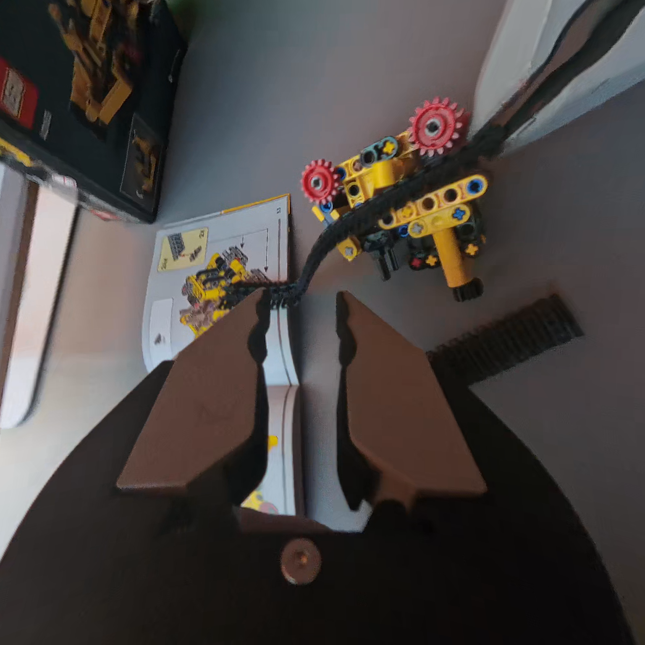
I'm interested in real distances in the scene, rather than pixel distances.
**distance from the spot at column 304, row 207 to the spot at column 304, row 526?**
17.5 cm

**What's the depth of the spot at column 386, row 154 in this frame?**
12.8 cm

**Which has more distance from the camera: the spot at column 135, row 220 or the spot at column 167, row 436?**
the spot at column 135, row 220

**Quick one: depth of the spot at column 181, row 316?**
20.5 cm

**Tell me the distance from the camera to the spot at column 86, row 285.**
25.7 cm

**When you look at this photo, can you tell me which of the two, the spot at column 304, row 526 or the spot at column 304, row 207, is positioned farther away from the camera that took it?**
the spot at column 304, row 207

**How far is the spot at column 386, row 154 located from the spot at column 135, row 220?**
19.2 cm

